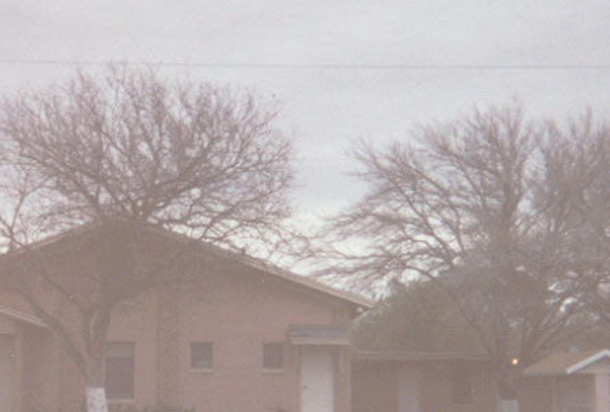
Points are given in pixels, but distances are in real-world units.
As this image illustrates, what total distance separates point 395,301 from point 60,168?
16884 mm

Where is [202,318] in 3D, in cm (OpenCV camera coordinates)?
(-322, 351, 3130)

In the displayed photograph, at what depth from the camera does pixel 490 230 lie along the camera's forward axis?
32.8m

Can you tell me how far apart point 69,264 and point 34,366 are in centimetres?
332

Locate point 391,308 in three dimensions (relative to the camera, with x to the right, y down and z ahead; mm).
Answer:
(3546, 4212, 41029)

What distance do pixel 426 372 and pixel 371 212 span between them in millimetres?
10176

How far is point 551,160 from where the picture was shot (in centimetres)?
3358

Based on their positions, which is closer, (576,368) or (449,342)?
(576,368)

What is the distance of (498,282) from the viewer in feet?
104

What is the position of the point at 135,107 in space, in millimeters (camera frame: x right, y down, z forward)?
(-4471, -2611, 26476)

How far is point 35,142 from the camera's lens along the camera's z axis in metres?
25.9

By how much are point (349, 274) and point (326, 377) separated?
4.67 m

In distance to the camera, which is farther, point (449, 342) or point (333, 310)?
point (449, 342)

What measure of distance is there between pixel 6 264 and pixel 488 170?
1650 centimetres

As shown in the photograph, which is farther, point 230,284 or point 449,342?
point 449,342

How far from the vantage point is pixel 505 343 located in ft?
119

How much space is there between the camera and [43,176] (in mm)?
25988

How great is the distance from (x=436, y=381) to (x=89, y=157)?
70.8 feet

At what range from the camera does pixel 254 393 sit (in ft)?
102

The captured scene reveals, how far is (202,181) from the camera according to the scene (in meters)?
26.6

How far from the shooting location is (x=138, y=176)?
85.8 ft

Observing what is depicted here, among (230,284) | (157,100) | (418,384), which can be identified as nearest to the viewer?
(157,100)

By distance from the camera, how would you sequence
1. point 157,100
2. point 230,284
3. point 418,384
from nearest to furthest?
point 157,100 < point 230,284 < point 418,384
